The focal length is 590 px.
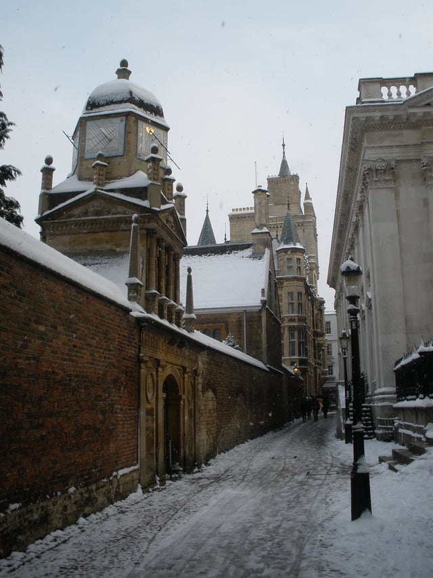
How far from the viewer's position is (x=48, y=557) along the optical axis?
23.6ft

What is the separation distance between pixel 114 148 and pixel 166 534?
13294 mm

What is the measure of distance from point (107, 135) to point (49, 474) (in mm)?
12904

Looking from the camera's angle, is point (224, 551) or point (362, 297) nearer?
point (224, 551)

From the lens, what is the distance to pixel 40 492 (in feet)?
26.3

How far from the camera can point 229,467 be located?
55.0 ft

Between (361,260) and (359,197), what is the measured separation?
3.19m

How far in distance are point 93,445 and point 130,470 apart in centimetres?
198

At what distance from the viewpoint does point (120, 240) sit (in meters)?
17.1

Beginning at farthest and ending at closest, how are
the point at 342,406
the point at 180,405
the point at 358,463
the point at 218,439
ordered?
the point at 342,406 → the point at 218,439 → the point at 180,405 → the point at 358,463

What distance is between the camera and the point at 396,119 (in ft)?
75.9

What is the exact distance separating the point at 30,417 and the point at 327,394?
236 ft

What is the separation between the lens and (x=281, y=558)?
22.6 feet

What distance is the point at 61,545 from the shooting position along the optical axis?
25.5 ft

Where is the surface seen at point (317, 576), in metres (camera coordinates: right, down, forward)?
(1.05, 2.98, 6.11)

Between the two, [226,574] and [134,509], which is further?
[134,509]

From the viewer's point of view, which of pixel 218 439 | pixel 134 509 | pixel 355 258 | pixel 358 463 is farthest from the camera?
pixel 355 258

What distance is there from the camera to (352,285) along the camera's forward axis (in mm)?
9398

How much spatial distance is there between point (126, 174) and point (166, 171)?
1.23 m

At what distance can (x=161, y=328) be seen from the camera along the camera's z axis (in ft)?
45.6

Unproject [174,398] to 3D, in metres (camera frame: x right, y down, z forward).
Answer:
(-1.14, 2.98, 16.09)

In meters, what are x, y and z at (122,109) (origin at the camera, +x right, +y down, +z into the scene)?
(-2.96, -5.67, 18.59)
